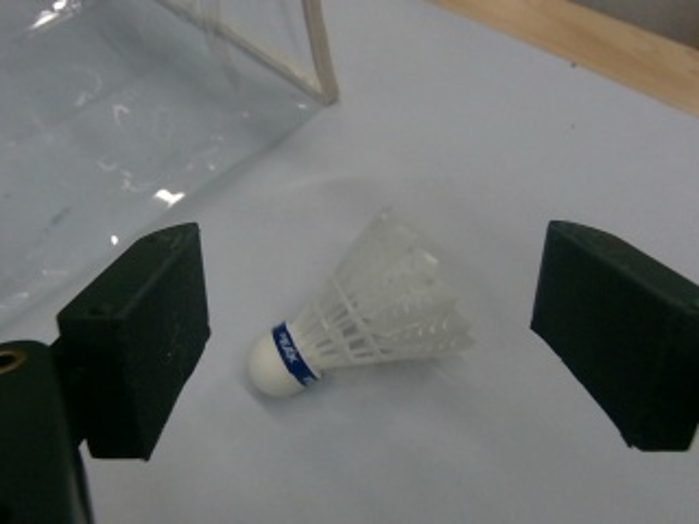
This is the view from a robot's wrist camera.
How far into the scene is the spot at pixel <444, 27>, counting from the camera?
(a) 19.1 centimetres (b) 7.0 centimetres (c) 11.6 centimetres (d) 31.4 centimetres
d

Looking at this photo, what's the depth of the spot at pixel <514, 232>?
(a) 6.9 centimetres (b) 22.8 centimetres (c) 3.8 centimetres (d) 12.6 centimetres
b

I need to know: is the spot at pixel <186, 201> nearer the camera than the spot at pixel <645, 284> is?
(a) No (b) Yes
a

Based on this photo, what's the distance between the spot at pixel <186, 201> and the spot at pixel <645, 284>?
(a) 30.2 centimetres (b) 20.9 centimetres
b

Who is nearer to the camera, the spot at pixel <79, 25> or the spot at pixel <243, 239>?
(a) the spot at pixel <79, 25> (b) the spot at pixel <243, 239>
b

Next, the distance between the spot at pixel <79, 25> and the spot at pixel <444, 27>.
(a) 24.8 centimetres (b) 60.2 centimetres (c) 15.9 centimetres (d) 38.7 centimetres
a

